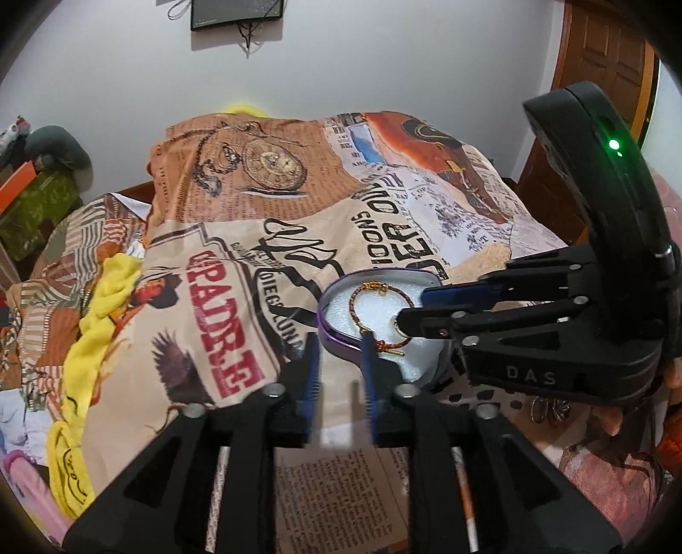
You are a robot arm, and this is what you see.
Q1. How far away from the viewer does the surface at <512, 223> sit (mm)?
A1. 344 mm from the camera.

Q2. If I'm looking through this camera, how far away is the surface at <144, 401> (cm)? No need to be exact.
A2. Close to 13 cm.

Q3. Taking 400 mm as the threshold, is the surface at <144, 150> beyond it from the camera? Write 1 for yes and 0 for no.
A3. 1

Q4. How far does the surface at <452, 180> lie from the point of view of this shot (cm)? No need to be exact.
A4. 51 cm or so.

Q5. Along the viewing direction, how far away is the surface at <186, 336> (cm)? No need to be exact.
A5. Its depth is about 17 cm.

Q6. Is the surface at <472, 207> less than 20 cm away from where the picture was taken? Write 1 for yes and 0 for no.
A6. 0

